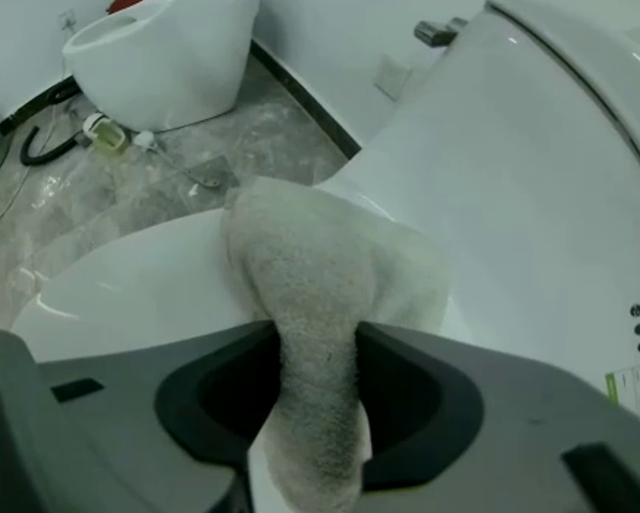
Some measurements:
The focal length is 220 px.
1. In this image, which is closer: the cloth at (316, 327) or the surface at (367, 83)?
The cloth at (316, 327).
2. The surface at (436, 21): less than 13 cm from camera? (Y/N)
N.
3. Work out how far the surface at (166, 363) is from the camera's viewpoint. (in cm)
5.6 cm.
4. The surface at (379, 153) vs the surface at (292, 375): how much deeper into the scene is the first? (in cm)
12.6 cm.
